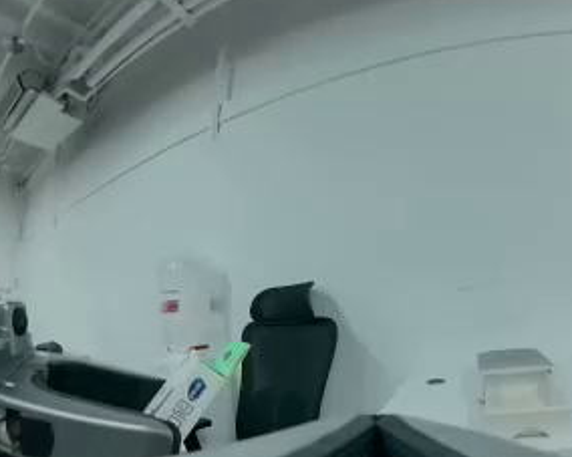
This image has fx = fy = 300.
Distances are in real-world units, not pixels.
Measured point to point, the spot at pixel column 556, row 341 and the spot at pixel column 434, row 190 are 72 cm apart.
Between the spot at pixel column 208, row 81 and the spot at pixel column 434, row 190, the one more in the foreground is the spot at pixel column 434, row 190.
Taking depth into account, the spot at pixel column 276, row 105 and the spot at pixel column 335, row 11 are 67 cm apart.
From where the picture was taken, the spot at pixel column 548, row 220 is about 80 cm away.
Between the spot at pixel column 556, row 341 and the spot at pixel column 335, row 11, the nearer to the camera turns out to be the spot at pixel column 556, row 341.
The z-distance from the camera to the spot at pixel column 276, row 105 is 162 cm.
